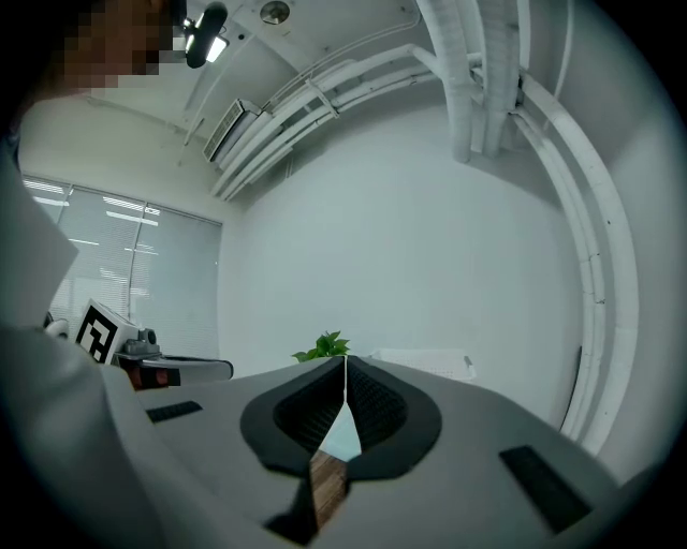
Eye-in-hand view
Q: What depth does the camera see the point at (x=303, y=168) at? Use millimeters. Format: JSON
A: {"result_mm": 1566}
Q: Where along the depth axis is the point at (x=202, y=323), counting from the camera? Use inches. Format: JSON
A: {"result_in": 63.1}
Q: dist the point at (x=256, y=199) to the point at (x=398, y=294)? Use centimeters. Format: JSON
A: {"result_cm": 228.3}
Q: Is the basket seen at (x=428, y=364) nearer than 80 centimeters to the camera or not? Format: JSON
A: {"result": true}
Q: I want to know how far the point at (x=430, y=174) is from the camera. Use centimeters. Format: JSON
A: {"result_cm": 88.5}
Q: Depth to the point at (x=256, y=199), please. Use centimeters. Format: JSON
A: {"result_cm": 203.9}
